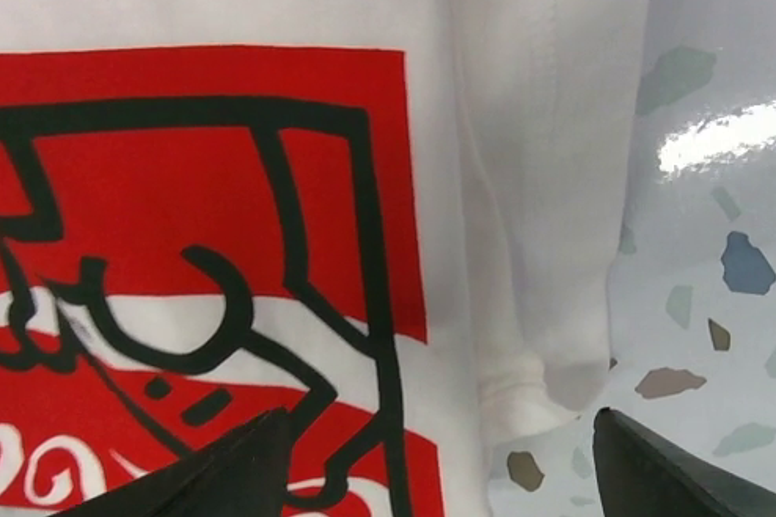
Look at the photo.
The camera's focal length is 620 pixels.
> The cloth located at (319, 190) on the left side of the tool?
yes
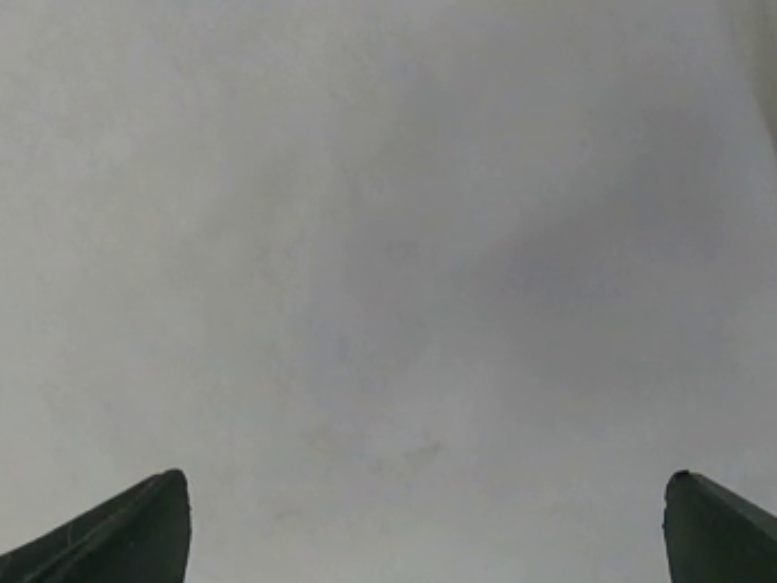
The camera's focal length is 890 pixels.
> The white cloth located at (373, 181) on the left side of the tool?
yes
